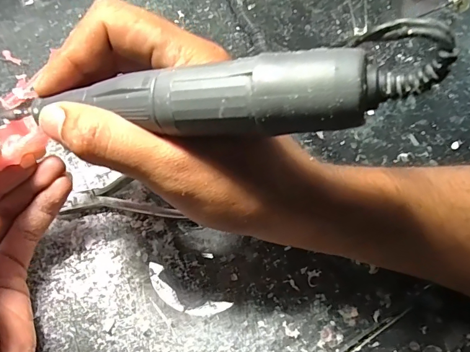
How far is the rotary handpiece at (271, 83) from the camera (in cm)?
14.0
